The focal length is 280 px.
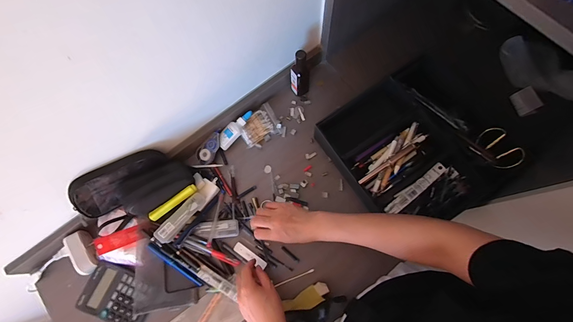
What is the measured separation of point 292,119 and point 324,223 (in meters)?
0.290

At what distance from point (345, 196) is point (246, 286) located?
28.4 centimetres

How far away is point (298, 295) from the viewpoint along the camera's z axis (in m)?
0.562

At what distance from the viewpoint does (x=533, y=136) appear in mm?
600

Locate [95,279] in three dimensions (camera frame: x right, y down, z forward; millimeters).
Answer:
(-394, 244, 584)

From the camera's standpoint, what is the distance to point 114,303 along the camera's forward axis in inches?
22.63

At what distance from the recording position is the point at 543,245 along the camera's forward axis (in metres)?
0.453

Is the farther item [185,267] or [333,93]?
[333,93]

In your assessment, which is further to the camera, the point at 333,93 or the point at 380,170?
the point at 333,93

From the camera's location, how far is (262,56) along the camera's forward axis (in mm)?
632

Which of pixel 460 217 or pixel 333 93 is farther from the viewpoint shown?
pixel 333 93

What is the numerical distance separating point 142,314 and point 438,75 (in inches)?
32.05

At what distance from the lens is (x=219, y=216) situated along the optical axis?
62.1 cm

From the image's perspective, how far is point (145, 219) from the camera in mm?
588

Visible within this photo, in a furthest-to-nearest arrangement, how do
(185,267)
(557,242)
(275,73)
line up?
(275,73)
(185,267)
(557,242)

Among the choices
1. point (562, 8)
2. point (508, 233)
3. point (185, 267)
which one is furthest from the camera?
point (185, 267)

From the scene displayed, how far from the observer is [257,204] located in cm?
64.1

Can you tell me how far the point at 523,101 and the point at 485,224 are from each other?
0.321 meters

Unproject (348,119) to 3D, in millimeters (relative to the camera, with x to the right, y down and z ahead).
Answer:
(148, -98, 671)

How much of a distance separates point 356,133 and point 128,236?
1.784 feet

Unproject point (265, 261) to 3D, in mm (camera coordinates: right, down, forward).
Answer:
(-45, 214, 602)

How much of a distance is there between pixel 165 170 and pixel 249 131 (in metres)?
0.204

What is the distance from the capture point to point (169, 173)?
587mm
